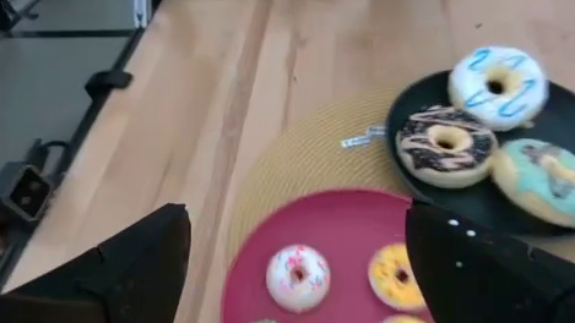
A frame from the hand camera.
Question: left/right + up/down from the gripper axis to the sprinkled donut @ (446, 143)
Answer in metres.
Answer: 0.157 metres right, 0.068 metres down

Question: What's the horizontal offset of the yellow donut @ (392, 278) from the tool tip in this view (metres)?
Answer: 0.086 metres right

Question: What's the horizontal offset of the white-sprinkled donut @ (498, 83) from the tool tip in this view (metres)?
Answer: 0.216 metres right

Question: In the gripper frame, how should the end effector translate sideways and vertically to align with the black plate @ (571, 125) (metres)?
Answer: 0.276 metres right, 0.054 metres down

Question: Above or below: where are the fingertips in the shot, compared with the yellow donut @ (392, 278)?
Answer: above

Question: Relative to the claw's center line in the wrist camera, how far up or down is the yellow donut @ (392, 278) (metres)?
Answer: 0.137 metres down

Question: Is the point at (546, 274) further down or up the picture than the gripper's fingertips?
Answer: down

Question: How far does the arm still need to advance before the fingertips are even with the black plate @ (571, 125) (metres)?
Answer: 0.251 metres

